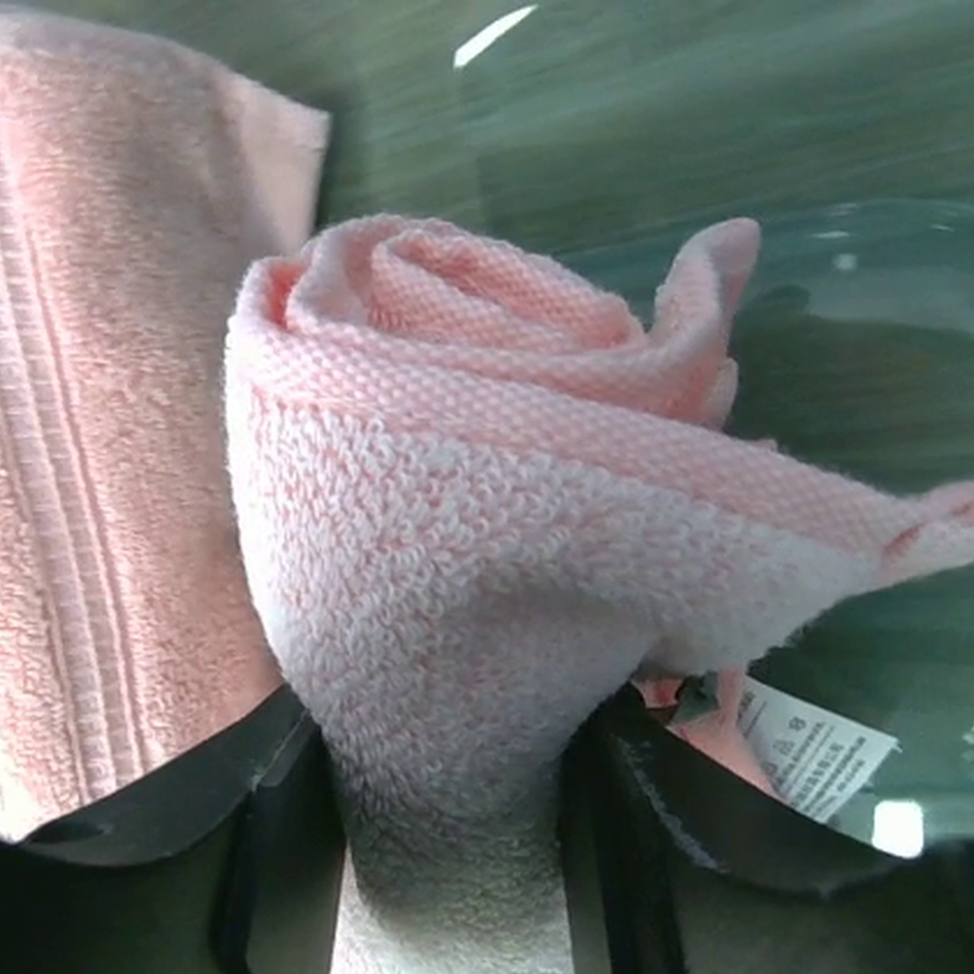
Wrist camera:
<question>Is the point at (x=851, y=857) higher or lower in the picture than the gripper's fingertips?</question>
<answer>lower</answer>
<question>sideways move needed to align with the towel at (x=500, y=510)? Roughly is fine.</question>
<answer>right 6 millimetres</answer>
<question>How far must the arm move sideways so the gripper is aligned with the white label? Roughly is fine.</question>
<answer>right 65 millimetres</answer>
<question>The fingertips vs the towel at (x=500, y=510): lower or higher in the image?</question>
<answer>lower</answer>
